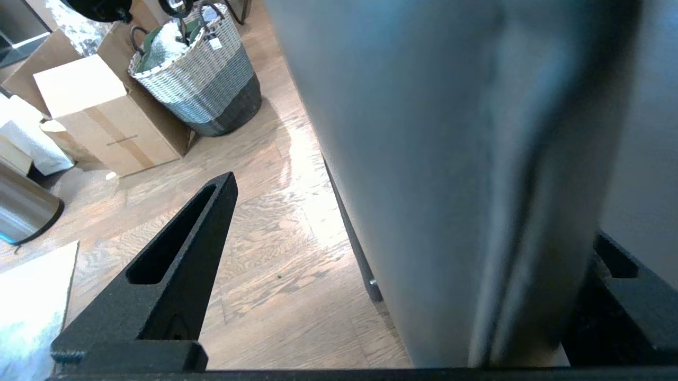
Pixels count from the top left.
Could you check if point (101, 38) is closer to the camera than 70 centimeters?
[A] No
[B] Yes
[A] No
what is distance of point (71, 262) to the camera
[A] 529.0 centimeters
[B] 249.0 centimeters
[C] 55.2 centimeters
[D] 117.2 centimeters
[D] 117.2 centimeters
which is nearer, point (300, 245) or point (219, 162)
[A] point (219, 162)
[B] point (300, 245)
[B] point (300, 245)
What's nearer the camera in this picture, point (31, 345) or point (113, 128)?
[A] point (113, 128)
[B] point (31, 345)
[B] point (31, 345)
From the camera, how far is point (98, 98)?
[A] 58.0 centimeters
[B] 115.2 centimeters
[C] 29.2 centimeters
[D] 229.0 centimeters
[B] 115.2 centimeters
